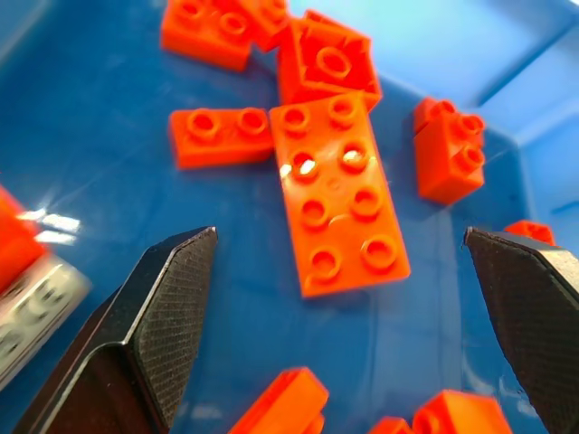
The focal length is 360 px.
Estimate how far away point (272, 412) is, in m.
0.09
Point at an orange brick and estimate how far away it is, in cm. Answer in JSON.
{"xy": [348, 244], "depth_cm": 10.5}
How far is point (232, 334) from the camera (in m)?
0.10
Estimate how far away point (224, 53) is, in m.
0.13
